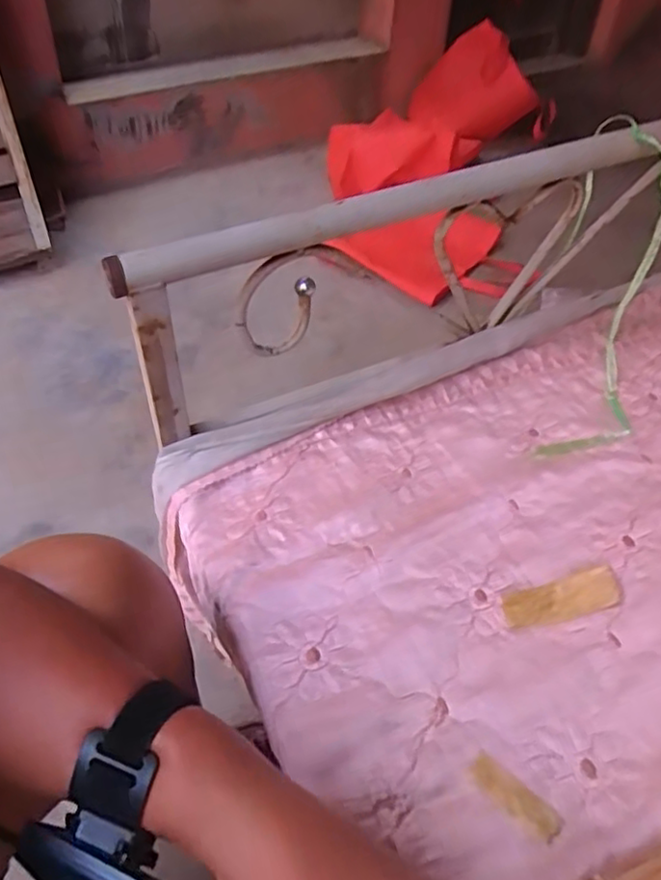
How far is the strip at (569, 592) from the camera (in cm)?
51.1
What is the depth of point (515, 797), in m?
0.418
